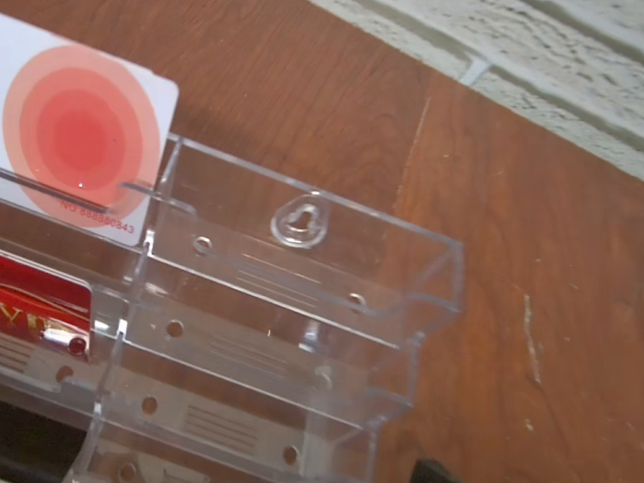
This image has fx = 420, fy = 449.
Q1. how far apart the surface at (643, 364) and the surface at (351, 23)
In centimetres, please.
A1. 30.5 centimetres

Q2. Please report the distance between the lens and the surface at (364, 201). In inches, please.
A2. 11.5 inches

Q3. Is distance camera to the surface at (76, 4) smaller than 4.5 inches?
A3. no

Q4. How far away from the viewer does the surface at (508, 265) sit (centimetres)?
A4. 31.6 centimetres

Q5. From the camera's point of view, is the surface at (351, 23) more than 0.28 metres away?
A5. yes

